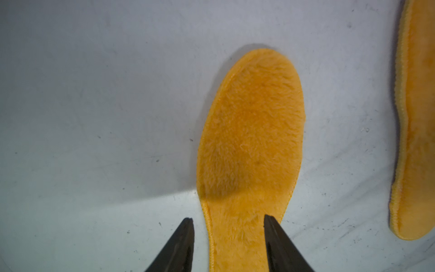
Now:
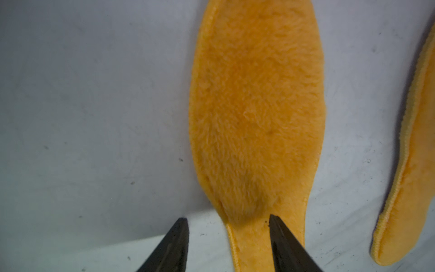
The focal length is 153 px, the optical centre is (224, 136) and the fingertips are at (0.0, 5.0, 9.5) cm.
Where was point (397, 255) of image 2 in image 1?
[421, 228]
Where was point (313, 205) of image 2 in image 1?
[315, 176]
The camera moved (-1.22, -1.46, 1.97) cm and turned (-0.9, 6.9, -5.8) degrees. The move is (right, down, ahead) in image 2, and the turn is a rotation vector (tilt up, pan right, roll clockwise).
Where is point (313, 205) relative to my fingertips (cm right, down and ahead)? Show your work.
Same point in image 1: (315, 176)
Lens distortion: small
Without the rotation = (315, 176) rotated by (0.9, -6.9, 5.8) degrees = (287, 179)
Parallax in x = 287 - 313 = -26 px
Pixels from centre = 287 - 224 = 63 px
Depth = (focal length * move right - pixels from centre * move ahead) / parallax = (153 * (-1.22) - 63 * 1.97) / (-26) = (-186.66 - 124.11) / (-26) = -310.77 / (-26) = 12.0 cm
Right of the camera: about 7.0 cm
Down from the camera: about 5.1 cm
Offset = (right, down, depth) - fingertips = (7.0, 5.1, 12.0) - (0.0, 5.0, 9.5) = (7.0, 0.1, 2.5) cm
Between the fingers? no
